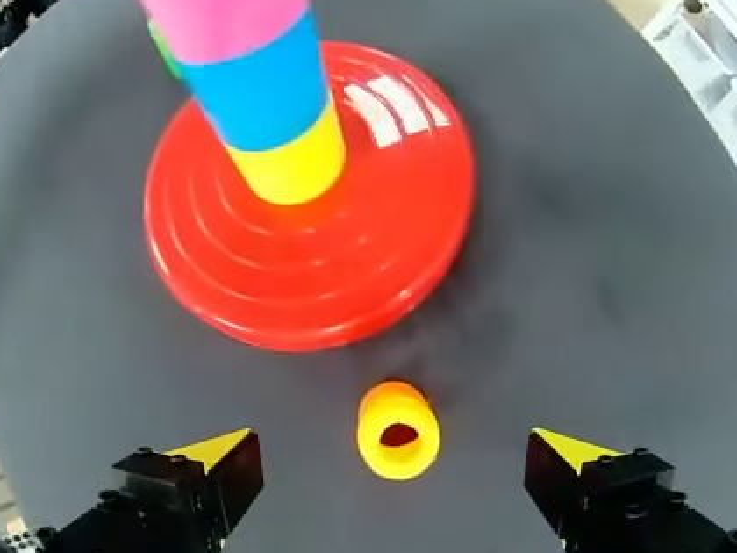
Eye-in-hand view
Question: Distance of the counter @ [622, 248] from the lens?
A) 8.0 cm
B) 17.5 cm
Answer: B)

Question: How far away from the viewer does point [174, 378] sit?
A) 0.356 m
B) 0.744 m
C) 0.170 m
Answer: C)

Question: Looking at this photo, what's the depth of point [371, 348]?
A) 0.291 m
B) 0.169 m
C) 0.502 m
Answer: B)

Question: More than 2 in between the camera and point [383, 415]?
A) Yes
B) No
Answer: A)

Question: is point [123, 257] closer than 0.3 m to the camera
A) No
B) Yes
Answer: B)

